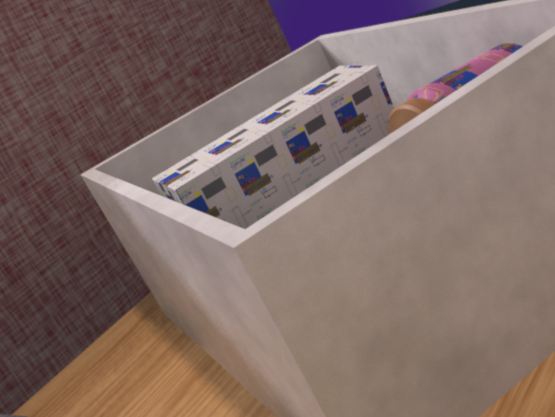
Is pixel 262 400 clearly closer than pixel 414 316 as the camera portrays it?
No

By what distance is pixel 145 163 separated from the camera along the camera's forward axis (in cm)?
70.1

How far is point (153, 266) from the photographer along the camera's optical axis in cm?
60.7

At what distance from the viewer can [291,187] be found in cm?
58.2

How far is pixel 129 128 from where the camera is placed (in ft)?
3.160

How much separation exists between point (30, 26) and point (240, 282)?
0.646m

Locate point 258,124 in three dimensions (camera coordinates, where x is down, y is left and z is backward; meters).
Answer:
(-0.071, 0.016, -0.597)

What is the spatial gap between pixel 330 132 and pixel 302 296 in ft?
0.869

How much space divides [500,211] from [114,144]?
65.1 centimetres

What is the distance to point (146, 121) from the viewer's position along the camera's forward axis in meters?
0.983

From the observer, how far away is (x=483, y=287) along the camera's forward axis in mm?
398

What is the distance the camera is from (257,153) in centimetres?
56.3

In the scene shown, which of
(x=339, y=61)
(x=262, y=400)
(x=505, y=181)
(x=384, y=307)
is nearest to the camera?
(x=384, y=307)

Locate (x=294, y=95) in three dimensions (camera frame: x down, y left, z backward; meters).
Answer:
(-0.100, -0.015, -0.628)

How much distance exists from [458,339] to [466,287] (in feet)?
0.098

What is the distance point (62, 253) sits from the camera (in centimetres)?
88.0

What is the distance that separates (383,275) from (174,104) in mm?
705

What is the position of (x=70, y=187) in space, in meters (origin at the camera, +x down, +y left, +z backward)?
(-0.027, 0.260, -0.895)

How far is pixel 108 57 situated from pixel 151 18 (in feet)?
0.326

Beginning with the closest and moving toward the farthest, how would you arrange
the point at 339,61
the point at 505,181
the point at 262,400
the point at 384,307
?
the point at 384,307
the point at 505,181
the point at 262,400
the point at 339,61

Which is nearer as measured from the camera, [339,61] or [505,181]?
[505,181]

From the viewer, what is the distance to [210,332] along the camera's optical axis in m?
0.542
